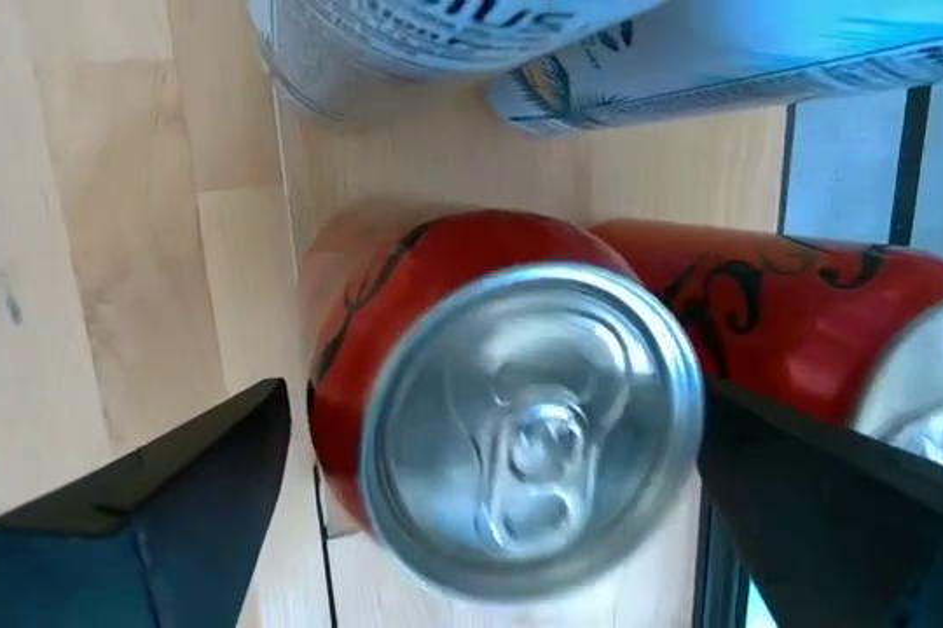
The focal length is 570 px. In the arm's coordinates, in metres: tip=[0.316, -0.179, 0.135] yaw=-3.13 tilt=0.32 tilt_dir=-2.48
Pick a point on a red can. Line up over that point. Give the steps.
Red can: at (524, 410)
Where the gripper would land: (481, 410)
Error right in the image ≈ 0.000 m
Error up in the image ≈ 0.007 m
Image right, in the arm's axes = (cos(yaw), sin(yaw)) = (cos(-3.13), sin(-3.13)) = (-1.000, -0.012)
Image up, in the arm's axes = (-sin(yaw), cos(yaw)) = (0.012, -1.000)
Move = error right · image right + error up · image up = 0.000 · (-1.000, -0.012) + 0.007 · (0.012, -1.000) = (0.000, -0.007) m
New position = tip + move = (0.316, -0.179) + (0.000, -0.007) = (0.316, -0.186) m
Distance to move = √(0.000² + (-0.007)²) = 0.007 m
Already lined up (within 0.02 m)? 0.007 < 0.02, so yes
